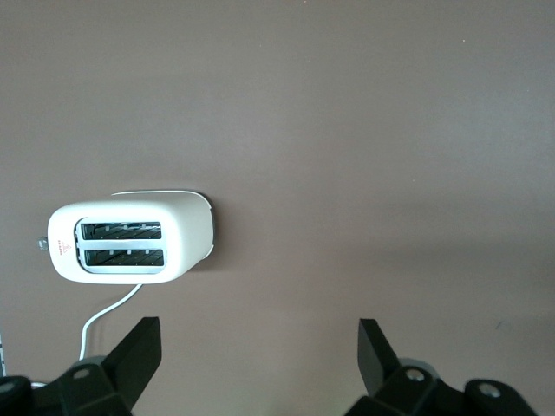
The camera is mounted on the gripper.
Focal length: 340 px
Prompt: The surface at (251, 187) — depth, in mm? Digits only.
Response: 634

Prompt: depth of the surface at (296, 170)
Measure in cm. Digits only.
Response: 62

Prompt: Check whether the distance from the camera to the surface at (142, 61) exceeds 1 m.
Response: Nope.

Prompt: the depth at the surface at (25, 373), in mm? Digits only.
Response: 747

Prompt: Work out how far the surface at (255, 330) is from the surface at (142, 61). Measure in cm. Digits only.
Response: 56

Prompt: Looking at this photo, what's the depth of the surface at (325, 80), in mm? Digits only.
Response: 591

